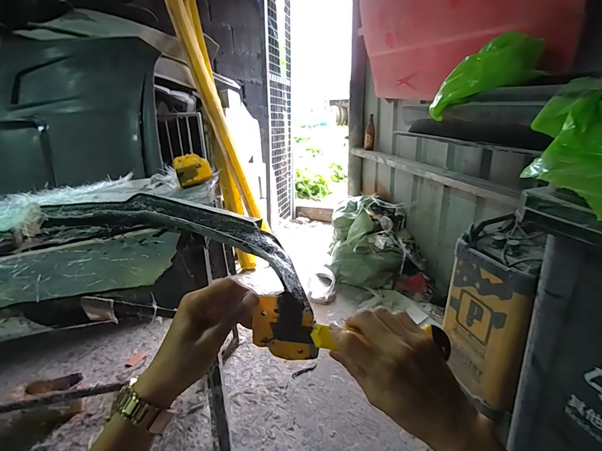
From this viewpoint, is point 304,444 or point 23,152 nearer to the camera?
point 304,444

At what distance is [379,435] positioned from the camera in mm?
1027

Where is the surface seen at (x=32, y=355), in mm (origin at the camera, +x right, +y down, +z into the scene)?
(-1205, 582, 1391)

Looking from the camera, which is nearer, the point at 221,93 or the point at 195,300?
the point at 195,300

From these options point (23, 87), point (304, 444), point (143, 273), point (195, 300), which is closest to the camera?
point (195, 300)

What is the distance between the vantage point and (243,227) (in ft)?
1.87

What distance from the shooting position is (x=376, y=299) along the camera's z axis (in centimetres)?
165.7

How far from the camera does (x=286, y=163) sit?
8.755 feet

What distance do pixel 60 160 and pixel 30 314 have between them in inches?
33.14

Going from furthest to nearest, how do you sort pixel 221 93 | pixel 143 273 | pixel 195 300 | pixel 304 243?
pixel 304 243
pixel 221 93
pixel 143 273
pixel 195 300

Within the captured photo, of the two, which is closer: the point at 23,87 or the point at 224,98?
the point at 23,87

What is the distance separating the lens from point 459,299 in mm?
1085

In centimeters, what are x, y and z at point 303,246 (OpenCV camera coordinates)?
(2.1, 15.6, 236.7)

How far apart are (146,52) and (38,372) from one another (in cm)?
158.5

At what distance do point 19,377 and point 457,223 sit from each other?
2.06m

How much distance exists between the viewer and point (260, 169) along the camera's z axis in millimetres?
2436

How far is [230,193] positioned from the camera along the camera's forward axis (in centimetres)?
201.0

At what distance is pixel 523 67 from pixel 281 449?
1.37 meters

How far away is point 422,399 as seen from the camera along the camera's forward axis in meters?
0.27

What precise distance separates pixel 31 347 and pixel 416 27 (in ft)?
7.57

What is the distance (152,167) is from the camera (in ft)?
5.61

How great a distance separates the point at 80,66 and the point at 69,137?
39.6 cm

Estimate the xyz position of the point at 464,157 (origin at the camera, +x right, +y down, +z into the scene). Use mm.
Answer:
(752, -314, 1428)
